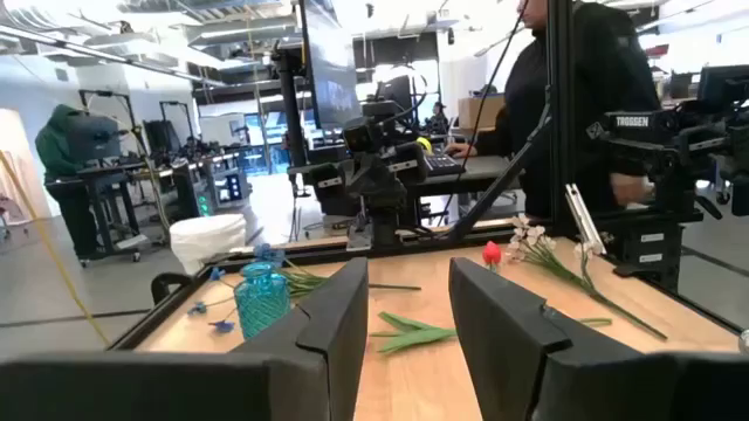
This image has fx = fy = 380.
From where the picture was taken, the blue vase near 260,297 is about 369 millimetres away.
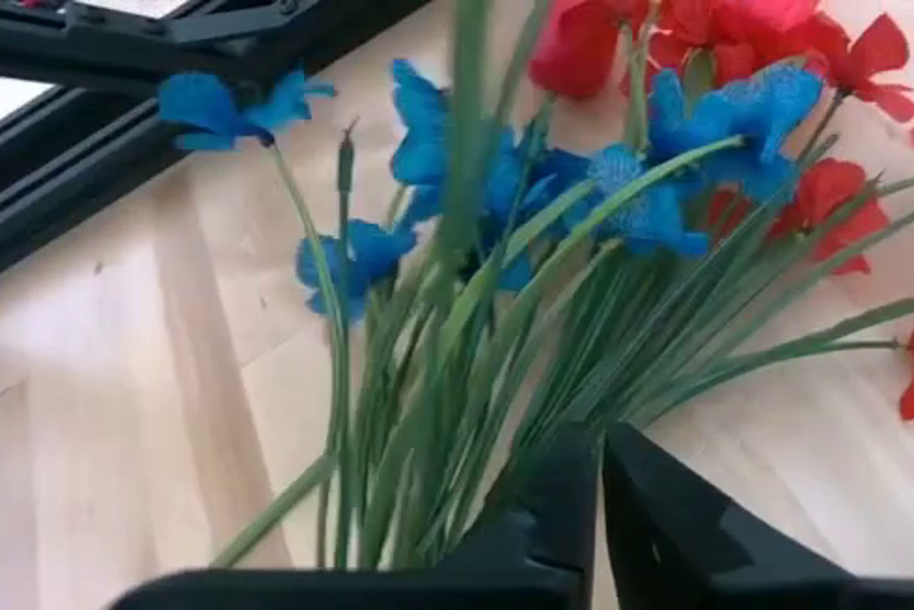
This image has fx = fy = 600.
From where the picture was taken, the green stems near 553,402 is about 157 millimetres away.
